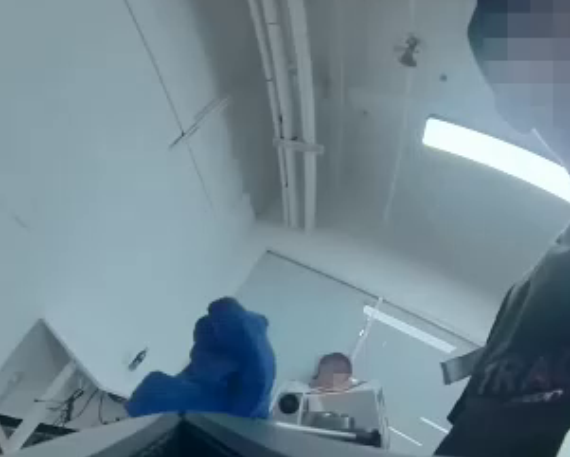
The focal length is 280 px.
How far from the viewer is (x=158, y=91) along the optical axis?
4.693ft

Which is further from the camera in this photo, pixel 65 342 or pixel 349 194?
pixel 349 194

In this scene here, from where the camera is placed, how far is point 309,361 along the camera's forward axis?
2119mm

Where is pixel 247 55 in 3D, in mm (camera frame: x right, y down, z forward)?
(-204, -1293, 2063)

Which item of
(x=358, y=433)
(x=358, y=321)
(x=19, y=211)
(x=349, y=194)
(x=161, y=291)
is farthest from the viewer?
(x=349, y=194)

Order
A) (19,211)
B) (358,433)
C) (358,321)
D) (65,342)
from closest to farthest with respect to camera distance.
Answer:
(358,433)
(19,211)
(65,342)
(358,321)

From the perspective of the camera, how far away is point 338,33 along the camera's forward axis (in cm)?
205.3

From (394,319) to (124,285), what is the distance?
210.5cm

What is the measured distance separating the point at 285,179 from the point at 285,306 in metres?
1.039

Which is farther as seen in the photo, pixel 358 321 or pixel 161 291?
pixel 358 321

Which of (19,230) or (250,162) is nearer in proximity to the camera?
(19,230)

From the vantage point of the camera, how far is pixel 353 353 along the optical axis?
2.176 m

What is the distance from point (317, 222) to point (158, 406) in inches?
111.72

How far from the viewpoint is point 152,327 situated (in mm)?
1882

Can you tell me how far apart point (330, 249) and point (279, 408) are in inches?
100.49

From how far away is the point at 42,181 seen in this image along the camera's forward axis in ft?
3.121

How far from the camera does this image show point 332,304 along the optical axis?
2418mm

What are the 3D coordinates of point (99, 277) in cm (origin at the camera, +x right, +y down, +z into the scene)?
(-103.0, 25.9, 135.6)

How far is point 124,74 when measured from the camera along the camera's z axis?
1205mm

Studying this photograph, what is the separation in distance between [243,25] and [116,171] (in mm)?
1449

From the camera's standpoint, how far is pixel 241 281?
2.503 m

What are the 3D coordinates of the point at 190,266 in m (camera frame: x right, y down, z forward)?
(-0.715, 0.285, 2.110)

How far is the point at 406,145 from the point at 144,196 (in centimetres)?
215.9
